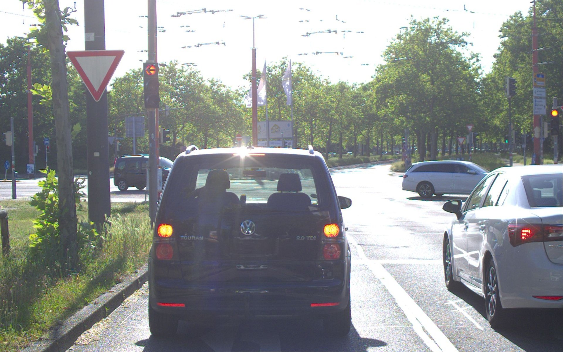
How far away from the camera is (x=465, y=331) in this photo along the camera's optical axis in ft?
29.4

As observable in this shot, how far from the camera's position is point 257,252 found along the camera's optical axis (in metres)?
8.05

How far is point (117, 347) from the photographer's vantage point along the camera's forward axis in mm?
8193

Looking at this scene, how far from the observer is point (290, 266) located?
7926mm

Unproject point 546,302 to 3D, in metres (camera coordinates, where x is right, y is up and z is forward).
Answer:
(2.17, -1.05, 8.16)

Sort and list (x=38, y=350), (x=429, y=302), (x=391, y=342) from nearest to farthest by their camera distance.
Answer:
(x=38, y=350) < (x=391, y=342) < (x=429, y=302)

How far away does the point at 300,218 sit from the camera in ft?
26.1

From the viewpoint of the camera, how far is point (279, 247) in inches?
317

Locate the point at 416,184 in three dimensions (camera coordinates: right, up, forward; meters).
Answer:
(5.56, -0.50, 40.88)

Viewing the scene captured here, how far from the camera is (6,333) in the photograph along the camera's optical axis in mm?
7763

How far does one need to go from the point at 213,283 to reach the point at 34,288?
111 inches

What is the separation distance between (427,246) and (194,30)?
79.6 ft

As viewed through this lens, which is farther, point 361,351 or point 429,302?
point 429,302

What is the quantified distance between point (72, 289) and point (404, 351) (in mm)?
3892

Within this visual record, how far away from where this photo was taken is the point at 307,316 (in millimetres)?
7980

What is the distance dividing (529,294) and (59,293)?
4.44 metres

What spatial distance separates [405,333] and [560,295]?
1308 millimetres

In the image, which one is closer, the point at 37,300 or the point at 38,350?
the point at 38,350

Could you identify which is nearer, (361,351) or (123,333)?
(361,351)

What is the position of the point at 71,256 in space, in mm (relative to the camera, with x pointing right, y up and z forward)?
(-2513, -1007, 12154)

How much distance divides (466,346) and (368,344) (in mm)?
813

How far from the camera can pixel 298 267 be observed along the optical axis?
806cm

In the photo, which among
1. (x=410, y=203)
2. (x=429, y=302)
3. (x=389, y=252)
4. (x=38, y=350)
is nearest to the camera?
(x=38, y=350)
